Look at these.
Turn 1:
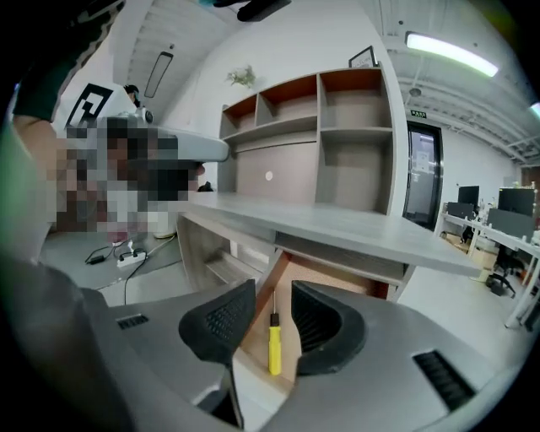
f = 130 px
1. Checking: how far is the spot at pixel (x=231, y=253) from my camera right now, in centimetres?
92.4 cm
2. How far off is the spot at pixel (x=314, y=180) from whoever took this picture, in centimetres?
44.3 cm
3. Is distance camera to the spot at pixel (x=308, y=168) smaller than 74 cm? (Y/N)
Y
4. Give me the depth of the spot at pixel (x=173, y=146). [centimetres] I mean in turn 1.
8.5 cm
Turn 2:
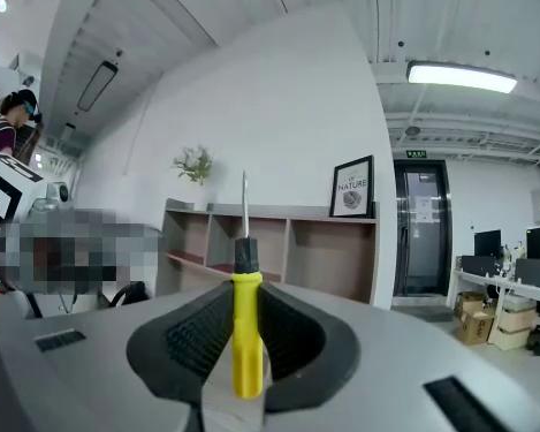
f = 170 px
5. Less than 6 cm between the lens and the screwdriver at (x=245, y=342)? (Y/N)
N
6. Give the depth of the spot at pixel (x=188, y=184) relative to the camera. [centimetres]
91.9 cm
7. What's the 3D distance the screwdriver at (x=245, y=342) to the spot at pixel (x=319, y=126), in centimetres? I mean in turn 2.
78.0 cm
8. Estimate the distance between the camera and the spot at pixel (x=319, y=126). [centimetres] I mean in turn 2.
68.3 cm
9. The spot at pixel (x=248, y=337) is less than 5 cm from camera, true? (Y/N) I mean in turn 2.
N
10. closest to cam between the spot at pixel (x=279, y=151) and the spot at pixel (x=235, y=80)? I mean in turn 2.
The spot at pixel (x=279, y=151)
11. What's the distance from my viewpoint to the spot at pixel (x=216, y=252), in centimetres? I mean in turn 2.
70.3 cm
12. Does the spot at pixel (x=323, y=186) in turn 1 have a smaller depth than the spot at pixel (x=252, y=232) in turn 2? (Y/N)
Y
